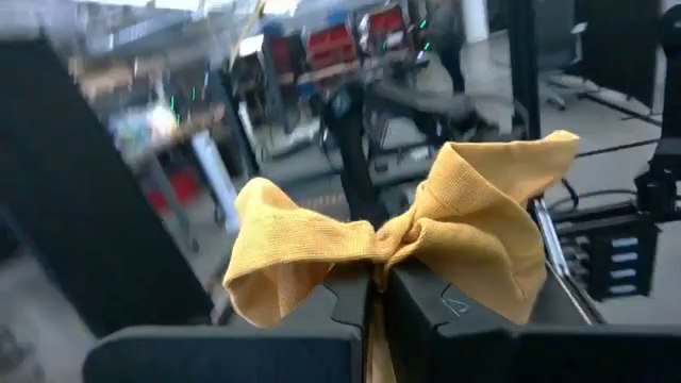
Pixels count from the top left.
[INFO] depth at pixel (3, 186): 1.33 metres
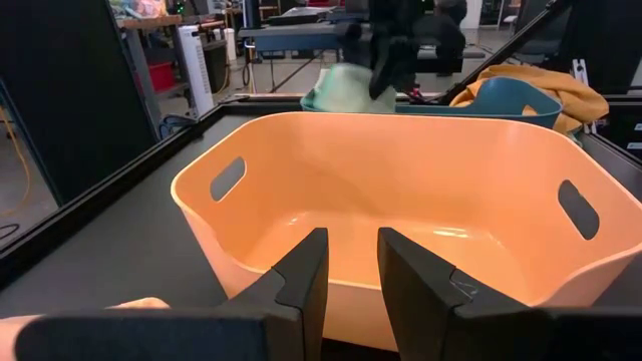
[INFO] depth at pixel (424, 220): 0.35 metres
